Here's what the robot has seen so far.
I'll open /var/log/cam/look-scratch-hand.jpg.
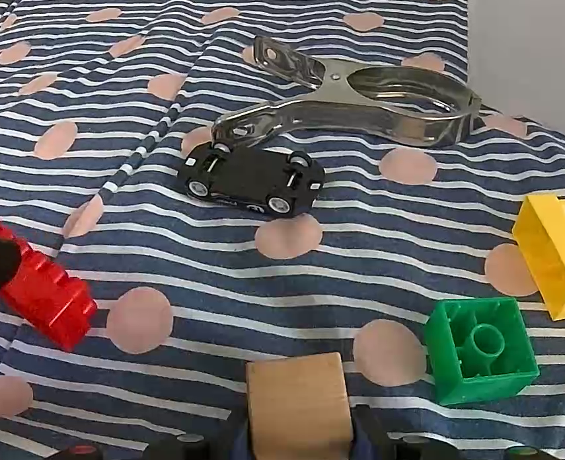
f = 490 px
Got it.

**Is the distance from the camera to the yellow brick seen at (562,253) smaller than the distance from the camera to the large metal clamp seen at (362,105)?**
Yes.

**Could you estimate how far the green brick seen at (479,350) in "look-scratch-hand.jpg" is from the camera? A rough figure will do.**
Roughly 0.14 m.

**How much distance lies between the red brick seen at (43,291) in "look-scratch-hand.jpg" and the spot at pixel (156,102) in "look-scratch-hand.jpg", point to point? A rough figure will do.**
Roughly 0.13 m.

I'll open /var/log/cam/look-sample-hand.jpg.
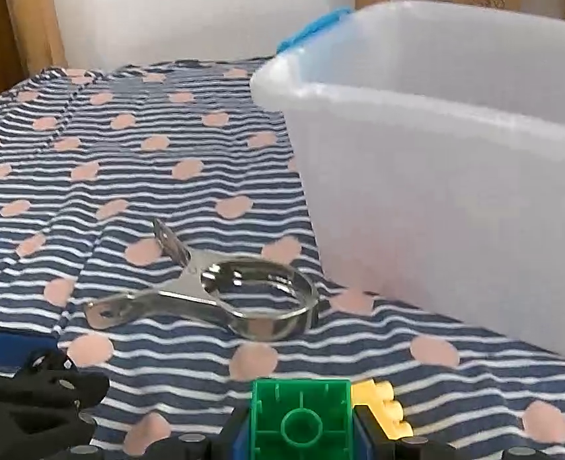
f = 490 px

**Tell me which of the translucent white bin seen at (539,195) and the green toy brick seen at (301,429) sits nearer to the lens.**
The green toy brick.

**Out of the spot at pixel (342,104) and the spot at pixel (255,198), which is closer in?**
The spot at pixel (342,104).

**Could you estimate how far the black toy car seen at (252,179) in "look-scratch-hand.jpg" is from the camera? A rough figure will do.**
Roughly 0.21 m.

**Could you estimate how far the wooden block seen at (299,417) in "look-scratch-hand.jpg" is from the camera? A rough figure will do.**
Roughly 0.12 m.

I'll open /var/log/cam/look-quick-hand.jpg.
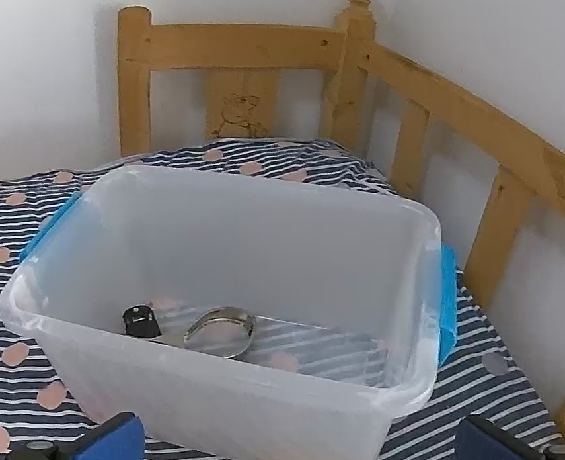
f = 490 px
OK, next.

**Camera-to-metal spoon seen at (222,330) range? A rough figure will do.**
Roughly 0.43 m.

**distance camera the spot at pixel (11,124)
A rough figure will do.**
Roughly 0.60 m.

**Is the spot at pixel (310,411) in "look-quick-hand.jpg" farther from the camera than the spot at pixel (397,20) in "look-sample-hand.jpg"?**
No.

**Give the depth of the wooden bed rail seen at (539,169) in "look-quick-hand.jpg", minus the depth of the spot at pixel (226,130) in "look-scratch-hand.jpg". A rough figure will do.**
0.13 m.

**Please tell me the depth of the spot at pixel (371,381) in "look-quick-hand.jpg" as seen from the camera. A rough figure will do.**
Roughly 0.38 m.

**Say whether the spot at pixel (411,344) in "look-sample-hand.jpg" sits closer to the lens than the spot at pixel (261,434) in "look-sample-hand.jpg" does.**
No.

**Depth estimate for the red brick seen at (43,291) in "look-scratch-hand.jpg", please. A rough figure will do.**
Roughly 0.16 m.

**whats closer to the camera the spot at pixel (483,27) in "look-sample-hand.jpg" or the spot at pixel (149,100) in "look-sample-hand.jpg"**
The spot at pixel (483,27) in "look-sample-hand.jpg".

